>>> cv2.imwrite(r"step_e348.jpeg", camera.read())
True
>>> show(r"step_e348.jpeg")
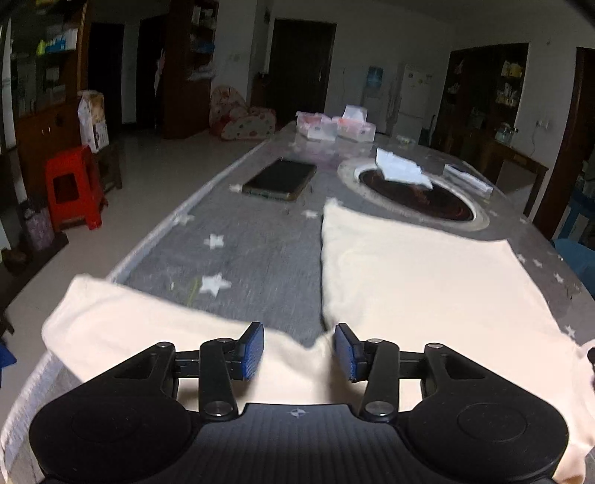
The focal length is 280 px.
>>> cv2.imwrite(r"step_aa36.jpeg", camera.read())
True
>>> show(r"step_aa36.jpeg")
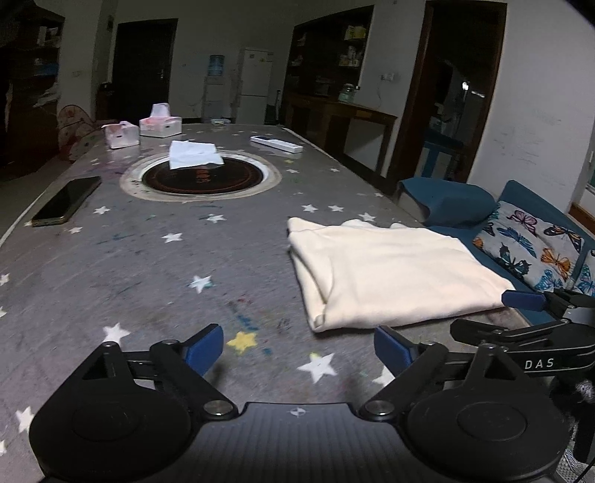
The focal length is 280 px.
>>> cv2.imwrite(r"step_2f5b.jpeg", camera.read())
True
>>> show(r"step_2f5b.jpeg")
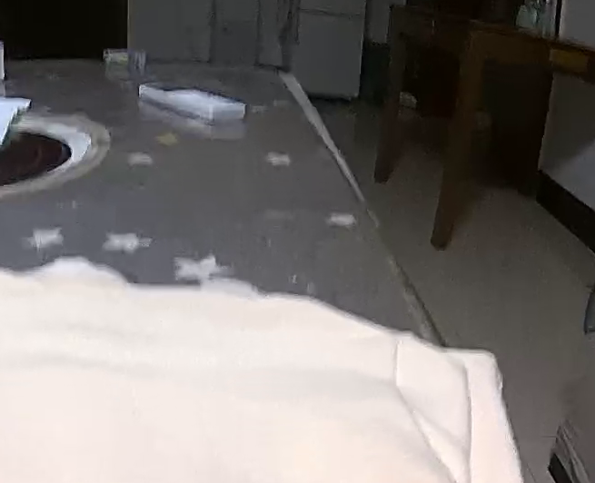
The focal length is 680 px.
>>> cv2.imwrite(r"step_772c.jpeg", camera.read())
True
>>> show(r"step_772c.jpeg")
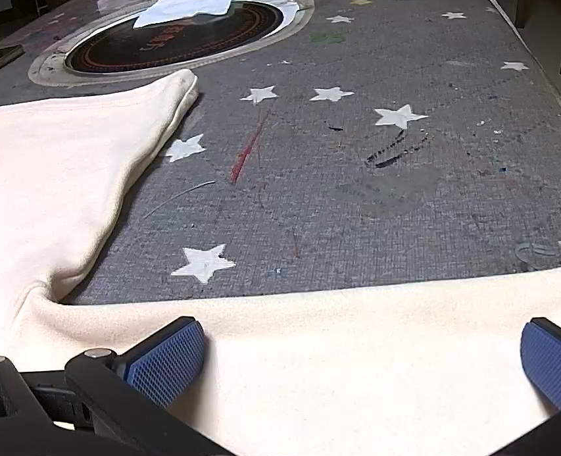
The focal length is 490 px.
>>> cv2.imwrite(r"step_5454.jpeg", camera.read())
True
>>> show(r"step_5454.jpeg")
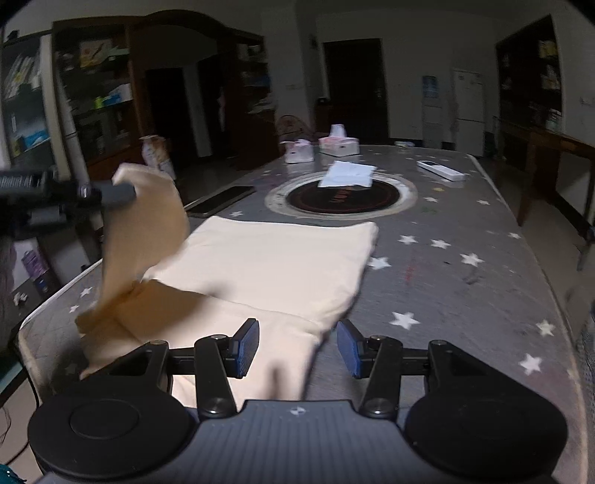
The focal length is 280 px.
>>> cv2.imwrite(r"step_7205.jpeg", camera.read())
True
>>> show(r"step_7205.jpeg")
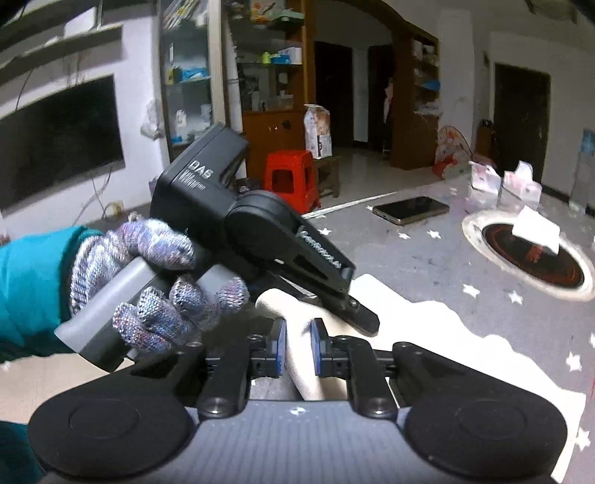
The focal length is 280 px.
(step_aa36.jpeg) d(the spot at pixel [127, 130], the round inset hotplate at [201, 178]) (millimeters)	370
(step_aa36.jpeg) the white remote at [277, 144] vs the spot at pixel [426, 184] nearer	white remote at [277, 144]
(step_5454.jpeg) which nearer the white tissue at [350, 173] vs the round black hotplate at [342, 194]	round black hotplate
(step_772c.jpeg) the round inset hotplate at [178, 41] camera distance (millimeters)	457
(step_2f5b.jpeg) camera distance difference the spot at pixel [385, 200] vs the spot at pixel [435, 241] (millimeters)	417
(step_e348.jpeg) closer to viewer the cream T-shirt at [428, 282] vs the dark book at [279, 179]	cream T-shirt
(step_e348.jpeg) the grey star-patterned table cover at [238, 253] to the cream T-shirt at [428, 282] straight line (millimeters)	187
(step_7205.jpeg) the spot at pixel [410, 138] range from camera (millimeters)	3390
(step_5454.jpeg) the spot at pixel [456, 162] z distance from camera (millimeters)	732
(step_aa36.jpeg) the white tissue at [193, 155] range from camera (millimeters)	565
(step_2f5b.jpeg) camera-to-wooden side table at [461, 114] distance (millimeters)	2181
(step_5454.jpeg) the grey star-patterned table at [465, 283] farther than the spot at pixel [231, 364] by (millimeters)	179
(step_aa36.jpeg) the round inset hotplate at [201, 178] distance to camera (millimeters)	475
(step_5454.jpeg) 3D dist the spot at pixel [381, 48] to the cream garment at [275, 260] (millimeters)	5061
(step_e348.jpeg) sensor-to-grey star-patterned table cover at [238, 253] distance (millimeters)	263
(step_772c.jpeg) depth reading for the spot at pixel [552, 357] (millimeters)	100
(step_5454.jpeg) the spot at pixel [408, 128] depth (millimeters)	4165
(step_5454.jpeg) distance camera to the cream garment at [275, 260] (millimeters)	345
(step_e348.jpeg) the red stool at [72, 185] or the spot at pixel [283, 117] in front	red stool at [72, 185]
